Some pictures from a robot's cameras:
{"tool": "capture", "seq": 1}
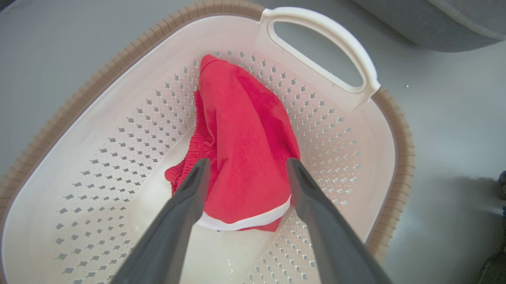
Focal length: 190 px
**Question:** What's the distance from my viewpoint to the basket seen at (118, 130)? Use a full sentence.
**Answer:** The distance from the camera to the basket seen at (118, 130) is 20.6 centimeters.

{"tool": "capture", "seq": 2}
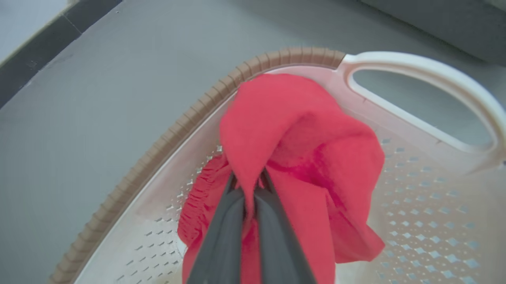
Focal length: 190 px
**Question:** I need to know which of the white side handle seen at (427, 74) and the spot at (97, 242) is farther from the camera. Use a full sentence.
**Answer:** Of the pair the white side handle seen at (427, 74) and the spot at (97, 242), the one farther out is the spot at (97, 242).

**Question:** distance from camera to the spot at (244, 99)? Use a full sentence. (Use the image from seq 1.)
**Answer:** The camera sees the spot at (244, 99) at a depth of 19.1 centimeters.

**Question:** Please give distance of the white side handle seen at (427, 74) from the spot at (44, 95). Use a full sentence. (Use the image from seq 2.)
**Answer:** The distance separating the white side handle seen at (427, 74) and the spot at (44, 95) is roughly 59.7 centimeters.

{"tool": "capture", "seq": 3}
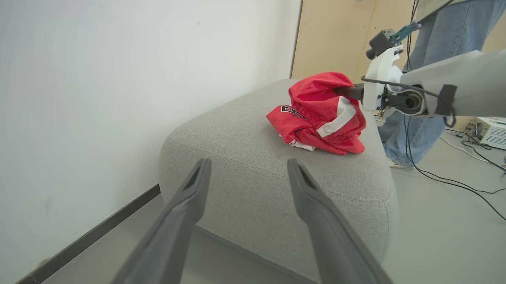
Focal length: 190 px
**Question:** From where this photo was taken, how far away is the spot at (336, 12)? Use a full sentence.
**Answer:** The scene depth at the spot at (336, 12) is 152.6 centimeters.

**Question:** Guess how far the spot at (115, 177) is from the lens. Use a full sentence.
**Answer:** From the viewpoint of this photo, the spot at (115, 177) is 60.7 centimeters away.

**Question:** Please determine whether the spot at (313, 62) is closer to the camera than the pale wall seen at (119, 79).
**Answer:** No

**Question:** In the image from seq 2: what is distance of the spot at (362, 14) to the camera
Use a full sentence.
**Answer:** Seen from the camera, the spot at (362, 14) lies at a depth of 37.3 centimeters.

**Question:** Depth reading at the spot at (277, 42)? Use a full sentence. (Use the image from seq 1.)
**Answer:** The distance from the camera to the spot at (277, 42) is 18.0 centimeters.

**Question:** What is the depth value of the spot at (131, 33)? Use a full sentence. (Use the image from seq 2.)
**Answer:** The depth of the spot at (131, 33) is 40.2 centimeters.

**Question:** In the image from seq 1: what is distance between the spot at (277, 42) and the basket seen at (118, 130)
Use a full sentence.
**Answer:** A straight line from the spot at (277, 42) to the basket seen at (118, 130) would be 19.0 centimeters long.

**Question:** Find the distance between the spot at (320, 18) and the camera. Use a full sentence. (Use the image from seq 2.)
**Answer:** Looking through the camera, the spot at (320, 18) is about 38.3 centimeters away.

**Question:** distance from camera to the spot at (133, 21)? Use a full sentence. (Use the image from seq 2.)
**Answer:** The estimated depth of the spot at (133, 21) from the camera is 41.1 centimeters.

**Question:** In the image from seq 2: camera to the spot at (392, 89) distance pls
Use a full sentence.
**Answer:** The spot at (392, 89) sits 33.2 centimeters from the camera.

